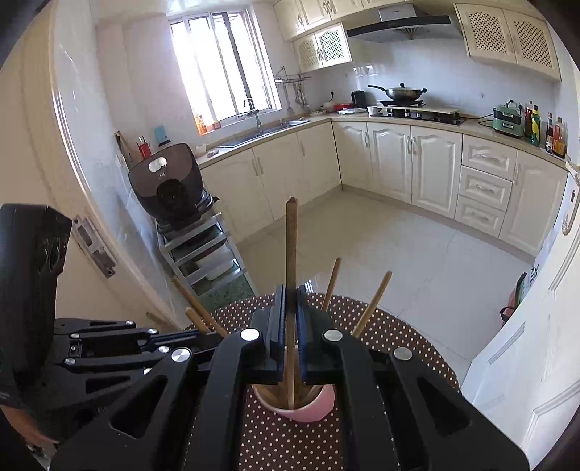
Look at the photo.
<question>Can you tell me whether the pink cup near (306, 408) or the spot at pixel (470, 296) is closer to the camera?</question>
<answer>the pink cup near (306, 408)</answer>
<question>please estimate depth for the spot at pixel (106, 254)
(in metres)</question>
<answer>about 0.323 m</answer>
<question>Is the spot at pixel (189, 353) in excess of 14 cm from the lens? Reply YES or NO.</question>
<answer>NO</answer>
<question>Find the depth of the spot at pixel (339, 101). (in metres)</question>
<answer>about 2.194 m</answer>
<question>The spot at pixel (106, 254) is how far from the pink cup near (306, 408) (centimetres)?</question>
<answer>about 42.2 cm</answer>
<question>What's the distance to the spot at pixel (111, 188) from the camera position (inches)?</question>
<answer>about 21.9 in</answer>
